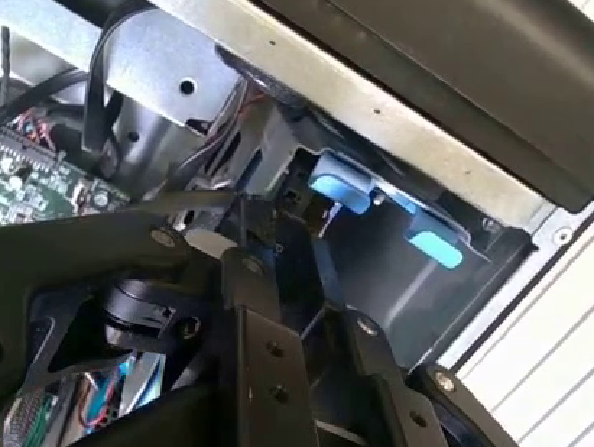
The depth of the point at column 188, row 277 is 10.6 centimeters.
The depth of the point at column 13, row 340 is 6.8 centimeters.
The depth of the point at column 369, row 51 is 12.8 centimeters.
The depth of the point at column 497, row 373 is 39.1 centimeters.
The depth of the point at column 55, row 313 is 8.5 centimeters.
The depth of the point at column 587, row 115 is 14.0 centimeters.
